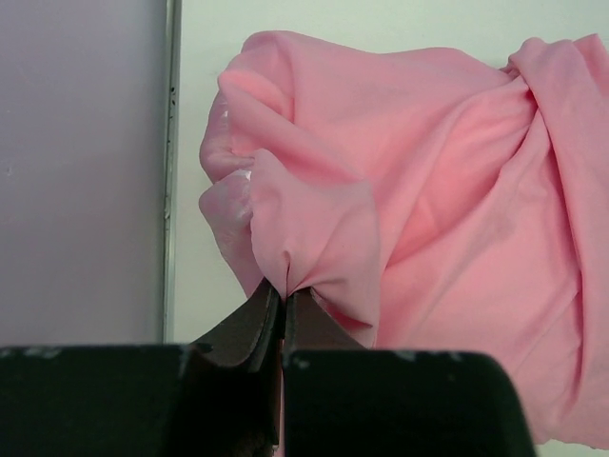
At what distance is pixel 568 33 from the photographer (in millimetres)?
454

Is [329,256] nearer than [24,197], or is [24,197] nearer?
[329,256]

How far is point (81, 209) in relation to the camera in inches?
12.00

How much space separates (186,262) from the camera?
42.3 cm

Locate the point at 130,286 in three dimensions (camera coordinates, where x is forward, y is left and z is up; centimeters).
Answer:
(39.0, 18.0, -5.6)

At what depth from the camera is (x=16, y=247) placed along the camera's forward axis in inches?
9.27

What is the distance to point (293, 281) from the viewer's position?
12.2 cm

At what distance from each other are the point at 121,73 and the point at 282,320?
36.9cm

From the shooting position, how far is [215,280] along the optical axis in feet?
1.379

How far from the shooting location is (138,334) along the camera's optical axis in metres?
0.404

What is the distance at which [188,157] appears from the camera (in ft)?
1.438

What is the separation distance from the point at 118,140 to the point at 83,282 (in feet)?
0.471

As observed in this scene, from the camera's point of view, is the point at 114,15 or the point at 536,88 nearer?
the point at 536,88

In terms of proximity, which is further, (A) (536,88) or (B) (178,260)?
(B) (178,260)

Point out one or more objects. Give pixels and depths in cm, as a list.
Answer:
- pillowcase (428,190): 22.9 cm

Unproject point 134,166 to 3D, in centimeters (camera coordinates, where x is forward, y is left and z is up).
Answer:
(39.7, 17.9, 7.1)

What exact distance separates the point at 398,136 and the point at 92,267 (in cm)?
27.1

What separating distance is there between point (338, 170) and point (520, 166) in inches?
5.30
